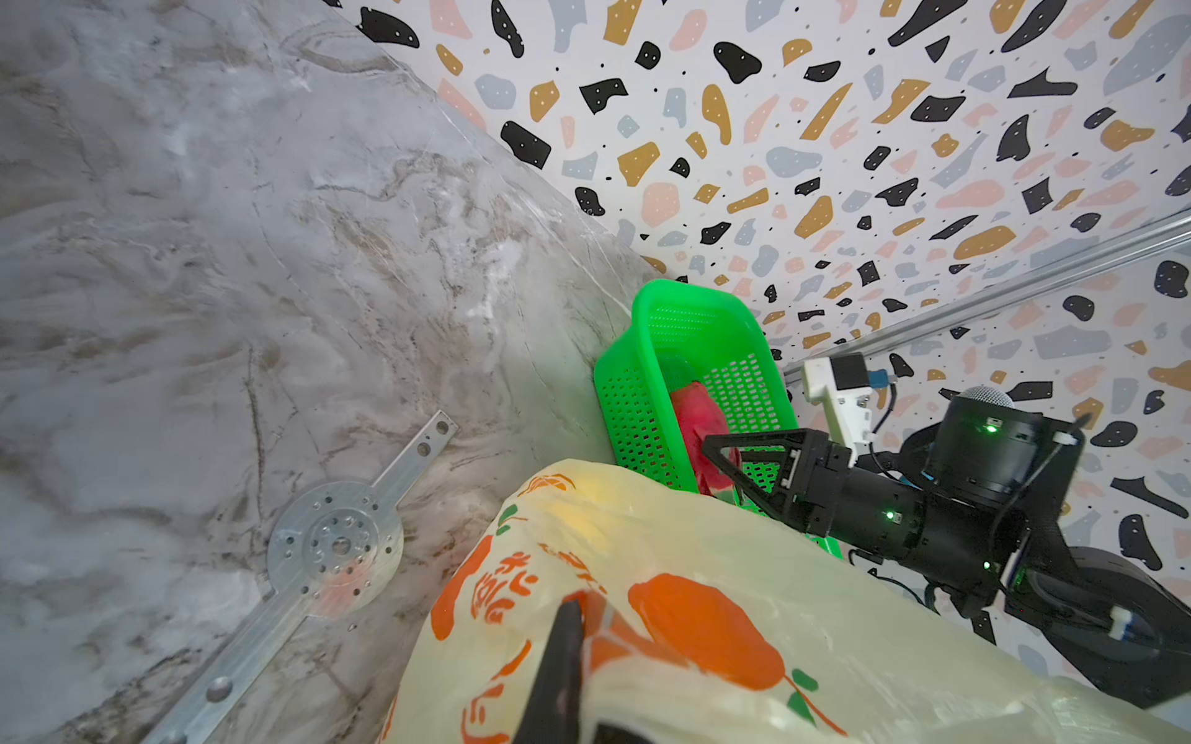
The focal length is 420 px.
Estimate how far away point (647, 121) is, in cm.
44.4
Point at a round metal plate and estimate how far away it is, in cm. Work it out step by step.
Position in the image: (332, 549)
Edges: (289, 506), (379, 590)
Span in the image = sqrt((379 - 289)^2 + (590 - 506)^2) = 123 px
Real span: about 6.5 cm
Depth = focal length * real span / span in the image = 420 * 6.5 / 123 = 22.2 cm
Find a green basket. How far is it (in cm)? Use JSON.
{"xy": [692, 336], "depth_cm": 51.5}
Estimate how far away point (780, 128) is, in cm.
44.8
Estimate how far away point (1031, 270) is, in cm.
62.2
